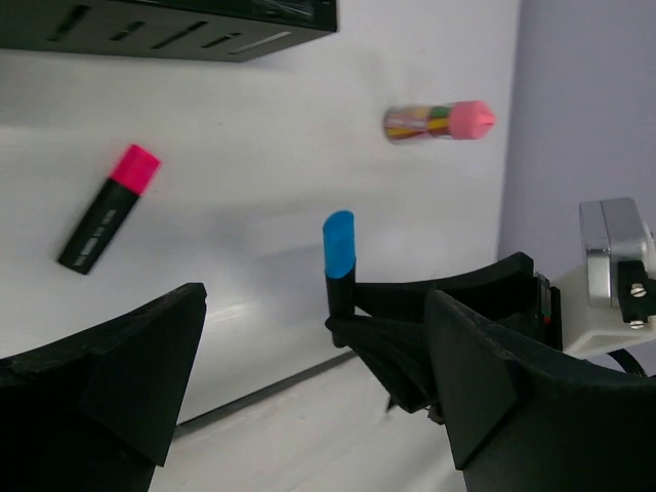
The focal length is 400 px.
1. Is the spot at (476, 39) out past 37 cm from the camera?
Yes.
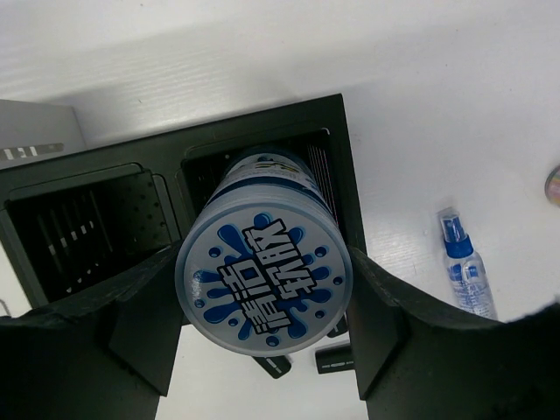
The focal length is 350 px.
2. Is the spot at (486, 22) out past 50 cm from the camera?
No.
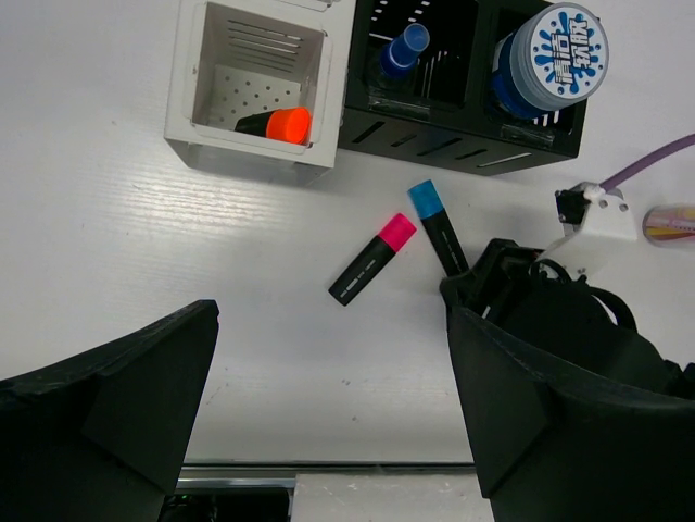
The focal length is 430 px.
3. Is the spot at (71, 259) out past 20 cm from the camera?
Yes.
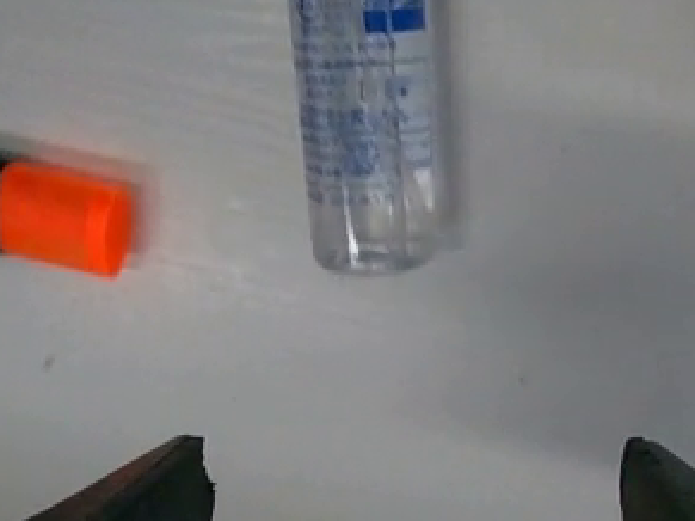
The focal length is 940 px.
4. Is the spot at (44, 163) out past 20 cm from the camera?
Yes.
